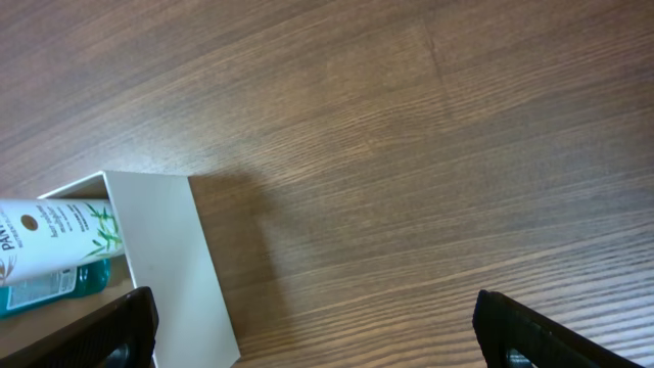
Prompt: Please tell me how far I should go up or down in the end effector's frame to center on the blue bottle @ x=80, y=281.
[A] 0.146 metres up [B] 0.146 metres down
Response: B

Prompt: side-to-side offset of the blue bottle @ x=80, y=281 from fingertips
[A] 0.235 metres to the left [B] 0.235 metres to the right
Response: A

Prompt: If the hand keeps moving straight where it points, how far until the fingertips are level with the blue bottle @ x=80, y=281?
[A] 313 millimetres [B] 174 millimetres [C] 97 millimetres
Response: B

